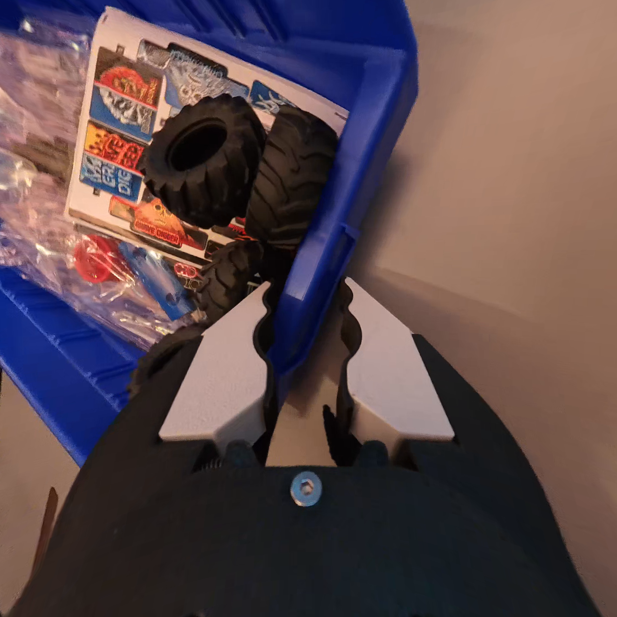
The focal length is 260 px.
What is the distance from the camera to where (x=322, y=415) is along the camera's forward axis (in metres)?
0.18

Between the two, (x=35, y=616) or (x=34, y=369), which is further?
(x=34, y=369)

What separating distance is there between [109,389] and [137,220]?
4.08 inches

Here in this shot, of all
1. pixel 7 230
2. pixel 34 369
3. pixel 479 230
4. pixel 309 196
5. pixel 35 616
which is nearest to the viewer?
pixel 35 616

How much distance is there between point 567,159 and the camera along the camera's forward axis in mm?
112

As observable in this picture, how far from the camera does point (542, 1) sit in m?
0.11

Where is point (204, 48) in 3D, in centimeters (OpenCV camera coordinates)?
(-5.0, -12.5, 12.4)

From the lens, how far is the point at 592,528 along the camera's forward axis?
0.397 ft

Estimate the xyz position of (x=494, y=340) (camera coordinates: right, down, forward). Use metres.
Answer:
(0.094, 0.016, 0.131)

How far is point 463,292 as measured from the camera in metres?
0.13

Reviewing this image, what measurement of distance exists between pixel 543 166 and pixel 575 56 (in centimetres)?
4.3

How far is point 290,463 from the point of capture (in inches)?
7.69

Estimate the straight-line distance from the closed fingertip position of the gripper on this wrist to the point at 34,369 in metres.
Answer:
0.17

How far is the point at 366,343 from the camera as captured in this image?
0.292ft

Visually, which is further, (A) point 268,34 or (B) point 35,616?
(A) point 268,34

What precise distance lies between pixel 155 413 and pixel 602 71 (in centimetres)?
20.4

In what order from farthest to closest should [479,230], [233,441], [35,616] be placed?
[479,230] > [233,441] > [35,616]

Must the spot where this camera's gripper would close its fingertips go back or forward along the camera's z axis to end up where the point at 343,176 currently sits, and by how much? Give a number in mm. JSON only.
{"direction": "back", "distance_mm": 46}

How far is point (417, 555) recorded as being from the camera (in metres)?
0.04

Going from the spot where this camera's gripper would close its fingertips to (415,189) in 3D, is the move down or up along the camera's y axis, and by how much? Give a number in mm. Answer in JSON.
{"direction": "up", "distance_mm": 49}

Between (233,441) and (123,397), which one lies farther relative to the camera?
(123,397)

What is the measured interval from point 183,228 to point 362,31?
117 mm

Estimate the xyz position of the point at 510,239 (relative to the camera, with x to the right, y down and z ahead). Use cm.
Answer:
(9.6, -3.3, 12.4)

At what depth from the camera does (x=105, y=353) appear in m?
0.18

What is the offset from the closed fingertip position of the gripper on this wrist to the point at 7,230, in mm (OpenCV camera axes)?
(-235, -45, 50)

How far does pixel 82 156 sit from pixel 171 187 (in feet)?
0.27

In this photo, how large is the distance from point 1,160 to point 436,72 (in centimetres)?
28.6
